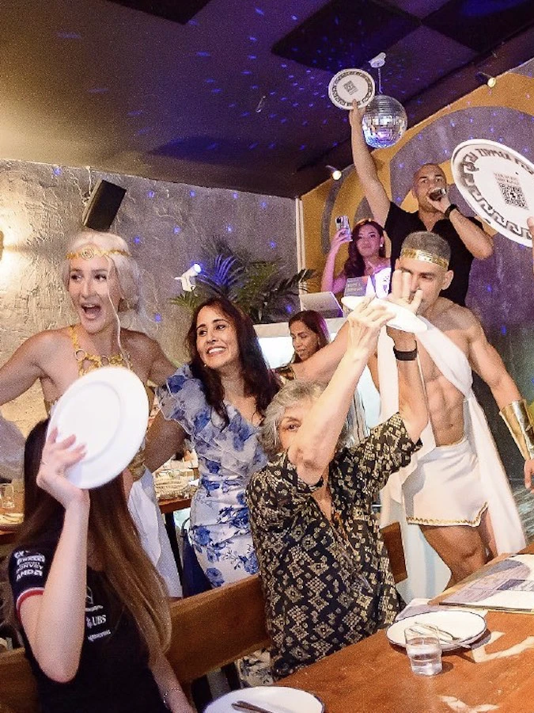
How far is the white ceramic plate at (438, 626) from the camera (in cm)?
170.3
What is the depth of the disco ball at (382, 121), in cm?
514.5
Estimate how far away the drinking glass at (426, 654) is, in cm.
150.4
